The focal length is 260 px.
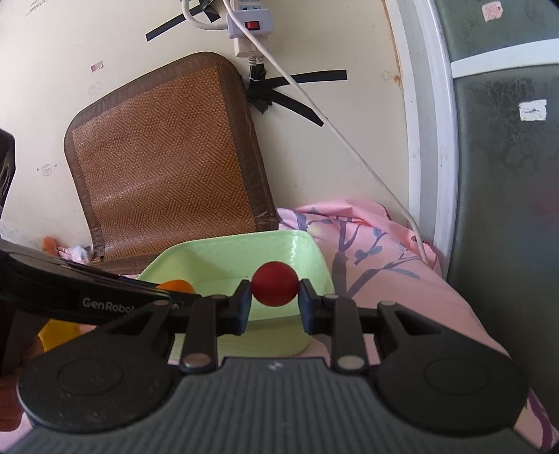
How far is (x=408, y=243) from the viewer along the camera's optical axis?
34.7 centimetres

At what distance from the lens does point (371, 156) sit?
0.41 meters

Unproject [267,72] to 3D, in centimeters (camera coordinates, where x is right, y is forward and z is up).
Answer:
(-1.1, 36.9, 24.5)

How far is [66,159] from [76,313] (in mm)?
506

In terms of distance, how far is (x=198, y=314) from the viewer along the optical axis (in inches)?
3.20

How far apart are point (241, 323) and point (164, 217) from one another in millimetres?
379

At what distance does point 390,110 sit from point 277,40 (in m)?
0.22

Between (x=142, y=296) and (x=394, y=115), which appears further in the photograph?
(x=394, y=115)

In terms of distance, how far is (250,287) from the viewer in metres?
0.13

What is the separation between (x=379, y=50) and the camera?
0.35 meters

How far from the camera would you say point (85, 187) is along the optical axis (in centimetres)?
42.1

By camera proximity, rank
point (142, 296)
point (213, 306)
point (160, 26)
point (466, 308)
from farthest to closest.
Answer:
point (160, 26) > point (466, 308) > point (142, 296) > point (213, 306)

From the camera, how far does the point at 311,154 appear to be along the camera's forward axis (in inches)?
16.24

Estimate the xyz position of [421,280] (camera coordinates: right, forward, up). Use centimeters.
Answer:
(15.6, 23.9, -5.8)

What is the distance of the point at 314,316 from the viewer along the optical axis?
0.313 ft

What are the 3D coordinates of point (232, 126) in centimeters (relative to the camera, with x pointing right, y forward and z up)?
(-6.4, 37.7, 15.1)

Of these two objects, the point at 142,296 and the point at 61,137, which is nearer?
the point at 142,296

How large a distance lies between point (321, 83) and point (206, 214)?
288mm

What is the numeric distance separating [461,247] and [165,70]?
0.54 meters

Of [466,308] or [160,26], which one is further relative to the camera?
[160,26]

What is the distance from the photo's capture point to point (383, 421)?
0.119 feet

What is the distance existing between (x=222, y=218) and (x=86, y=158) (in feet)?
1.00

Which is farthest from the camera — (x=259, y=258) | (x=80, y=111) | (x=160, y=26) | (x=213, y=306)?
(x=80, y=111)
